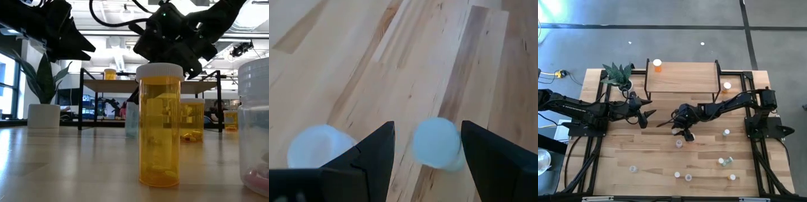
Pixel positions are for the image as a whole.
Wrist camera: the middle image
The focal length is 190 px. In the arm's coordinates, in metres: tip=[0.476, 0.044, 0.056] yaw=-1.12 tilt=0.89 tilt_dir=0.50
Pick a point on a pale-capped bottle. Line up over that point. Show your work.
Pale-capped bottle: at (437, 144)
Spot straight below the gripper: (430, 129)
Error right in the picture ≈ 0.004 m
Error up in the picture ≈ -0.008 m
Picture right, in the arm's axes = (cos(yaw), sin(yaw)) = (cos(-1.12), sin(-1.12)) = (0.436, -0.900)
Picture up, in the arm's axes = (-sin(yaw), cos(yaw)) = (0.900, 0.436)
Move = error right × picture right + error up × picture up = 0.004 × (0.436, -0.900) + (-0.008) × (0.900, 0.436) = (-0.005, -0.007) m
Goal = tip + move = (0.476, 0.044) + (-0.005, -0.007) = (0.471, 0.037) m
Length of the move = √((-0.005)² + (-0.007)²) = 0.009 m
Already lined up (within 0.02 m)? 0.009 < 0.02, so yes
